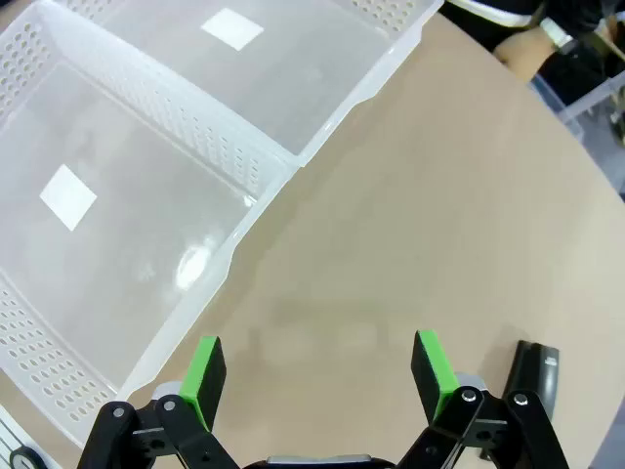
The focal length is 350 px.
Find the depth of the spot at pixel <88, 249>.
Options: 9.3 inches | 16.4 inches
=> 9.3 inches
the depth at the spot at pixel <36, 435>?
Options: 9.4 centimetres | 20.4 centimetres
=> 20.4 centimetres
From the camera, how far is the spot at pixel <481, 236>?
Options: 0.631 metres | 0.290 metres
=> 0.290 metres
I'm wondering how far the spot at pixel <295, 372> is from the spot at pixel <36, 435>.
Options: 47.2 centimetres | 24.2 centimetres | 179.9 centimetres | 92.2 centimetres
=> 24.2 centimetres
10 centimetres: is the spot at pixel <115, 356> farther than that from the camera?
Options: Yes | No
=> Yes
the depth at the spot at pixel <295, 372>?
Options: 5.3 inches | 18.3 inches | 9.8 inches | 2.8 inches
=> 9.8 inches
